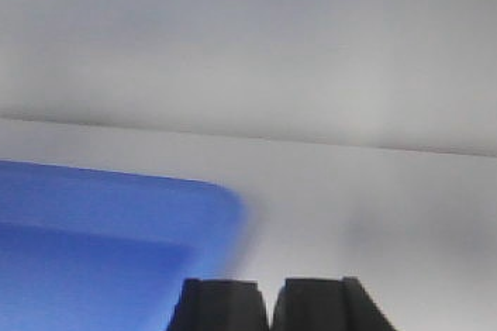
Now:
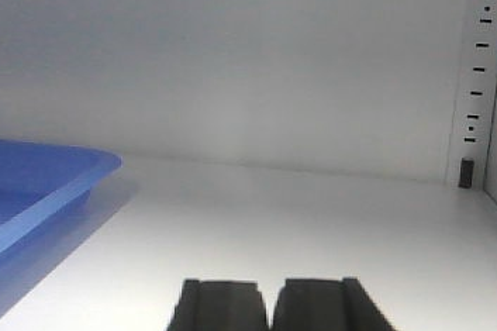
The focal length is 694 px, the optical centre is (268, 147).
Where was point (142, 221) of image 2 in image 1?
hidden
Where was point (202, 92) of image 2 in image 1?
[334, 61]
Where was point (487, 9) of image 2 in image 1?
out of view
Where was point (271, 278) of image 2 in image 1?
out of view
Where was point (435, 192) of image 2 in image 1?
out of view
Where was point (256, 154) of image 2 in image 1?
[405, 132]
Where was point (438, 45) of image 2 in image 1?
out of view
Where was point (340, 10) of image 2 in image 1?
out of view
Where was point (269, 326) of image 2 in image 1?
on the gripper
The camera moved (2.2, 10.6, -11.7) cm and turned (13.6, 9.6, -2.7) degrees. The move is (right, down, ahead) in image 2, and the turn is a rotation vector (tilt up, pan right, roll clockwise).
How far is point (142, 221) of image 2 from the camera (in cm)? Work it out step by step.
Match in image 1: hidden, so can't triangulate
Depth: about 43.9 cm
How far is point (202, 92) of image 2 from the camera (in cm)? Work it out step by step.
Match in image 1: (334, 61)
Lens distortion: small
Corrected for the turn = (334, 61) rotated by (-13.6, -9.6, 2.7) degrees = (217, 227)
Parallax in y = 227 - 92 = 135 px
Pixels from centre = 227 - 147 = 80 px
Depth = (focal length * move down - pixels from centre * move ahead) / parallax = (694 * 10.6 - 80 * (-11.7)) / 135 = (7356.4 - (-936)) / 135 = 8292.4 / 135 = 61.4 cm
